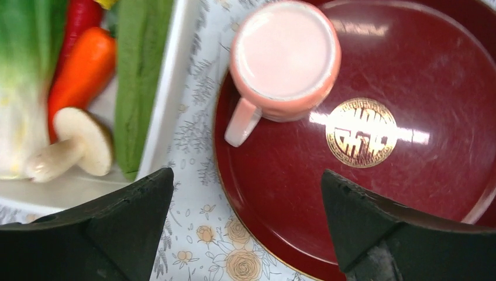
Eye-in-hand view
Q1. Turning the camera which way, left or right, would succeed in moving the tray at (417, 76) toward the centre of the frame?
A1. right

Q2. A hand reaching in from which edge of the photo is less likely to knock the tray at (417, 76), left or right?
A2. left

